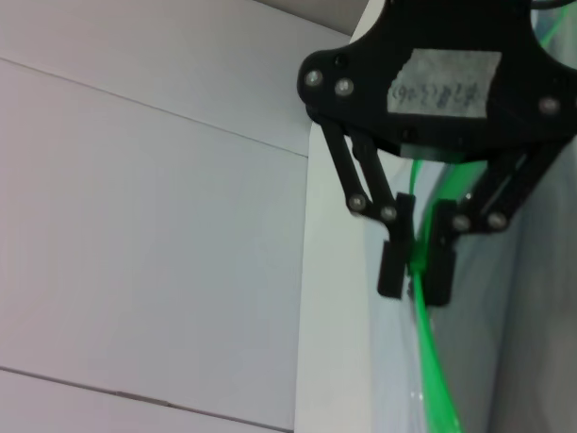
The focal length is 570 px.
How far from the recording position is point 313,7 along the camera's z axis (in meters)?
1.011

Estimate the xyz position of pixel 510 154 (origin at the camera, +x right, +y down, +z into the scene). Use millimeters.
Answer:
(69, -19, 179)

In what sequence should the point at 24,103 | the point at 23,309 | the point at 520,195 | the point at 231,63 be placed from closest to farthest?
the point at 520,195, the point at 23,309, the point at 24,103, the point at 231,63

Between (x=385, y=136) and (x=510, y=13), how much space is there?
5.2 cm

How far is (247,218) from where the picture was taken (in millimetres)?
693

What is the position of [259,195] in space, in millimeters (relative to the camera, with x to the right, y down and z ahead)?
(-37, -26, 727)

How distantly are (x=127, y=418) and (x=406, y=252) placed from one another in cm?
37.9

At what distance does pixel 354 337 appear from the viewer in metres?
0.465

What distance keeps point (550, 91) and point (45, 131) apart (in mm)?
611

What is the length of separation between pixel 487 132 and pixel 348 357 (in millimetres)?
319

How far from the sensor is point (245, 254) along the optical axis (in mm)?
655

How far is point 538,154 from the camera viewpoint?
17.7cm

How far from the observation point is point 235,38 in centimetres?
92.6

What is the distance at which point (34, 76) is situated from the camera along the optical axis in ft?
2.342

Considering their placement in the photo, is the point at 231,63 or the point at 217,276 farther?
the point at 231,63

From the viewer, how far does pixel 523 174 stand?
0.179 meters

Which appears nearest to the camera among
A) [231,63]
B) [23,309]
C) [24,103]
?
[23,309]

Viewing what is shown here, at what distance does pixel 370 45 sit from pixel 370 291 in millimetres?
297

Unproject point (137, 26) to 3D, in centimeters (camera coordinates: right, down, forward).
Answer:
(-22.3, -28.0, 85.2)

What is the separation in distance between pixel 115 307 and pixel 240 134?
0.326 metres

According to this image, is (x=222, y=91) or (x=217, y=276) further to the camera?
(x=222, y=91)

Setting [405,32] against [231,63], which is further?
[231,63]

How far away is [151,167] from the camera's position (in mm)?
689
